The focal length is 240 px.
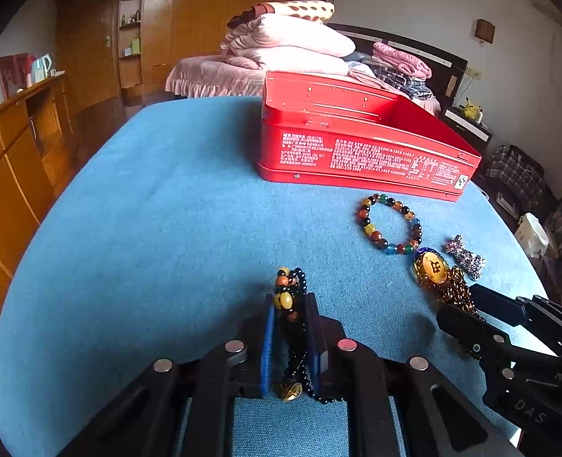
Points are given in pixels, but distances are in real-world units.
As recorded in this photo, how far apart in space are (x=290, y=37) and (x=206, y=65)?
678mm

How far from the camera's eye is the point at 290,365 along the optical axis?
98 millimetres

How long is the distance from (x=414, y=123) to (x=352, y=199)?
244 mm

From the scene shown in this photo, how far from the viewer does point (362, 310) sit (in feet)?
0.43

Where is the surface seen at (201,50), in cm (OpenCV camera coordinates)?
(-110.1, -244.2, 240.2)

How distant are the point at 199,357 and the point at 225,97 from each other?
442mm

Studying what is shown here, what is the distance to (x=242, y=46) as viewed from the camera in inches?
38.19

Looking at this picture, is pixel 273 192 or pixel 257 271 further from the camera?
pixel 273 192

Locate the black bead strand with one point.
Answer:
(297,347)

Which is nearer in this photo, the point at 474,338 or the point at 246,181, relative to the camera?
the point at 474,338

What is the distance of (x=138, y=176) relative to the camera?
0.20m

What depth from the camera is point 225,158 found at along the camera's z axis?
0.773ft

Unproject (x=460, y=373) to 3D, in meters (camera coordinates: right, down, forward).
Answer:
(0.116, 0.092, 0.097)

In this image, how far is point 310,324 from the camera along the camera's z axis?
0.09 meters

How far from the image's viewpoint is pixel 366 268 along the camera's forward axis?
0.15 meters

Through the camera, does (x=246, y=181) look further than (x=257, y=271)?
Yes

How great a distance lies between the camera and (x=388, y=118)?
37.6cm

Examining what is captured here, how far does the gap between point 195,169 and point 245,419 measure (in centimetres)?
20.9
